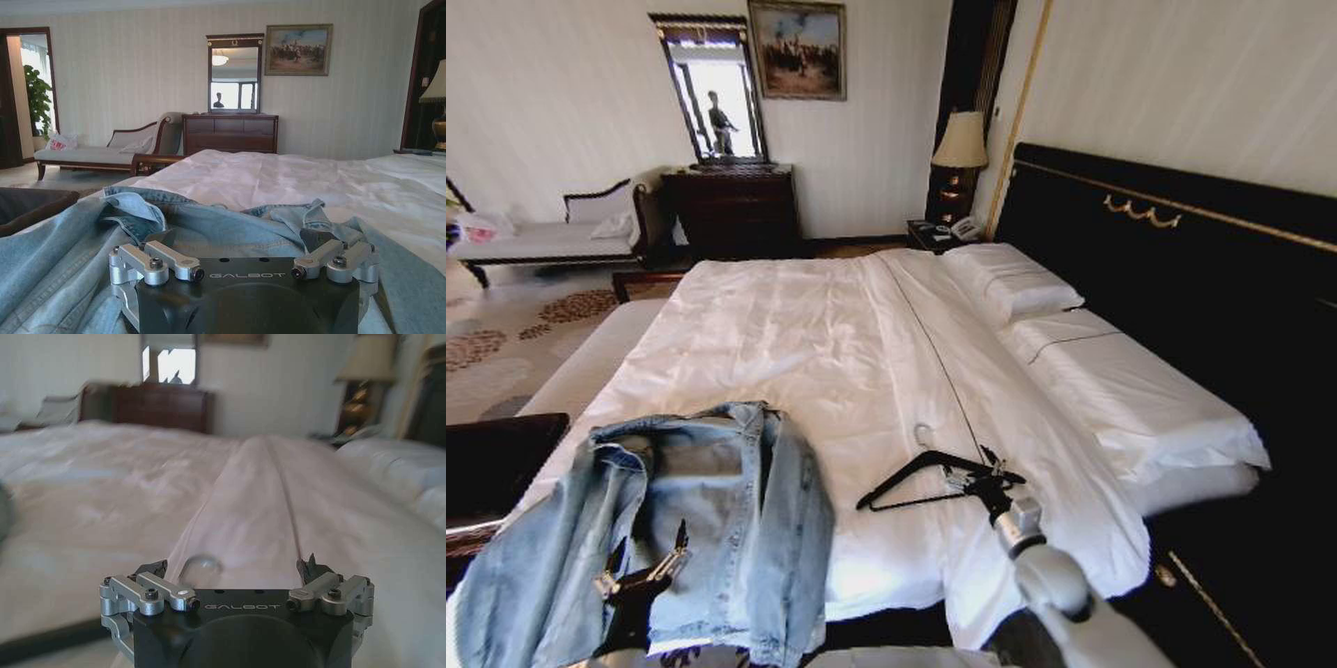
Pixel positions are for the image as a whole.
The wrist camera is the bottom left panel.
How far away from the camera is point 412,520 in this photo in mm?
504

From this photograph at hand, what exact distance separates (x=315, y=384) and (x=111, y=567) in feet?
11.42

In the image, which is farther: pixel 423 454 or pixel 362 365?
pixel 362 365

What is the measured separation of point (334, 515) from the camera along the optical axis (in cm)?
51.2

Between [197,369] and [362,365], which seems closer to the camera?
[362,365]

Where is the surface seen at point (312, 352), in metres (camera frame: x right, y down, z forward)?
(1.067, -1.752, 3.140)

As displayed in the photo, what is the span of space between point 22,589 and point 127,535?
0.577 feet

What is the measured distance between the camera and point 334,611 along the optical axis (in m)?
0.12

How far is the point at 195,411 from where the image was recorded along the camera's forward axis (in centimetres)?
311.5

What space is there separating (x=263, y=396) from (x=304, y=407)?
527 mm

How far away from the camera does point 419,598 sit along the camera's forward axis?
318 millimetres

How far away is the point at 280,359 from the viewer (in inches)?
126.52

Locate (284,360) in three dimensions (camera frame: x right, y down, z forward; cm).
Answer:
(76.0, -168.2, 321.2)

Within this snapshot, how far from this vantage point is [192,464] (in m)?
0.94

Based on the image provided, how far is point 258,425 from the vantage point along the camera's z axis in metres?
3.52

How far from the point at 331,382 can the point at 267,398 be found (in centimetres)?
75.9

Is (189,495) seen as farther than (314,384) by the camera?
No
